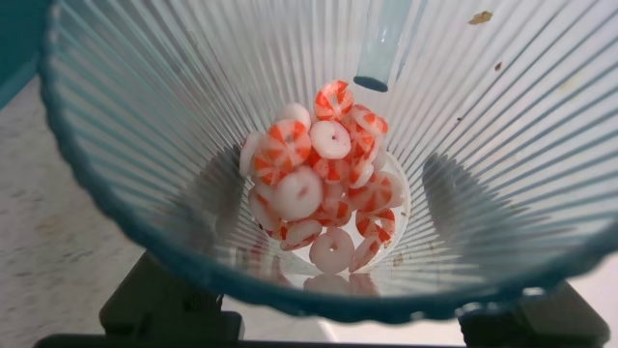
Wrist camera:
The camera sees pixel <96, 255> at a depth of 23.2 centimeters.
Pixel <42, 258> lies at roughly 20.5 centimeters from the camera.
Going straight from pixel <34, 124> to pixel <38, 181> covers 3.6 centimeters.
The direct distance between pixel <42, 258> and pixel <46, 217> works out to 2.7 centimeters.
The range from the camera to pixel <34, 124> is 19.7 centimeters.
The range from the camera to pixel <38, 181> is 20.0 centimeters.
